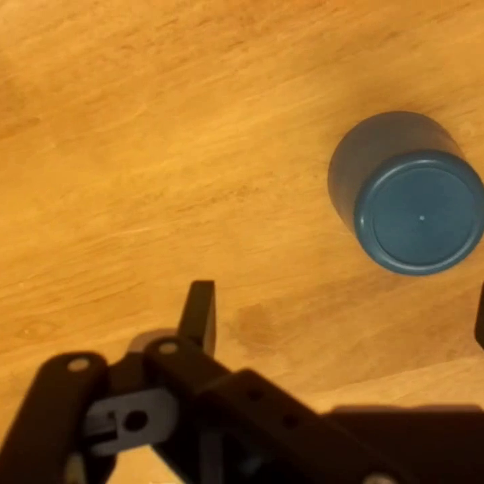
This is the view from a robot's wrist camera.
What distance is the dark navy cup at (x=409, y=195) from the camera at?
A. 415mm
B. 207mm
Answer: B
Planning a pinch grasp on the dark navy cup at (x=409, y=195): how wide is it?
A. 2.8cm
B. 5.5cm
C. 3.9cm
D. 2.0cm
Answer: B
